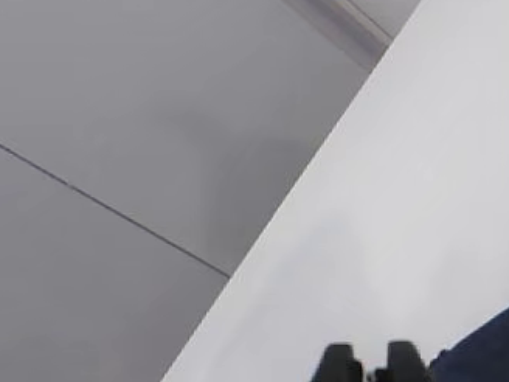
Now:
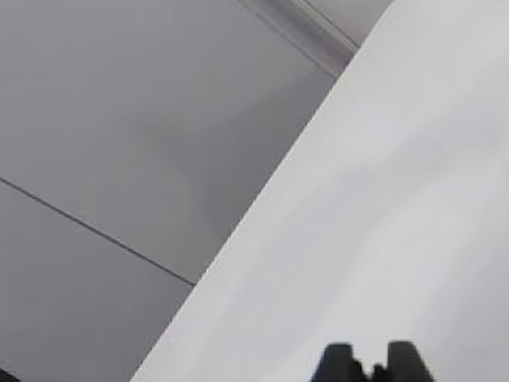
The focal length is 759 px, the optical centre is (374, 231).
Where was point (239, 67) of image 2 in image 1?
[272, 59]
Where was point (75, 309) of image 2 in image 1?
[113, 301]
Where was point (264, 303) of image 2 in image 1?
[313, 284]
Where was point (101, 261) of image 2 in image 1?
[138, 253]
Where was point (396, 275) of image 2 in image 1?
[449, 251]
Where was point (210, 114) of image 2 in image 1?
[244, 106]
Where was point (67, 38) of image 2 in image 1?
[106, 32]
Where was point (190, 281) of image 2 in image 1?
[224, 272]
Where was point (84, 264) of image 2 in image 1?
[122, 256]
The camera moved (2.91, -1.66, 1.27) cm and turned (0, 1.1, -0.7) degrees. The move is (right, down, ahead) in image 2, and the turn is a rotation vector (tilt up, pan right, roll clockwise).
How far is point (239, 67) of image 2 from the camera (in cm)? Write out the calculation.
Same point in image 1: (272, 59)
Lens distortion: small
Without the rotation = (272, 59) rotated by (0, -1.1, 0.7) degrees = (259, 57)
Parallax in x = 259 − 239 = 20 px
Pixels from centre = 259 − 374 = -115 px
Depth = (focal length × move right − pixels from centre × move ahead) ÷ parallax = (759 × 2.91 − (-115) × 1.27) ÷ 20 = (2208.69 − (-146.05)) ÷ 20 = 2354.74 ÷ 20 = 117.7 cm
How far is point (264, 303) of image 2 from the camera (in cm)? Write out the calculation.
Same point in image 1: (313, 284)
Lens distortion: small
Without the rotation = (313, 284) rotated by (0, -1.1, 0.7) degrees = (298, 283)
Parallax in x = 298 − 264 = 34 px
Pixels from centre = 298 − 374 = -76 px
Depth = (focal length × move right − pixels from centre × move ahead) ÷ parallax = (759 × 2.91 − (-76) × 1.27) ÷ 34 = (2208.69 − (-96.52)) ÷ 34 = 2305.21 ÷ 34 = 67.8 cm
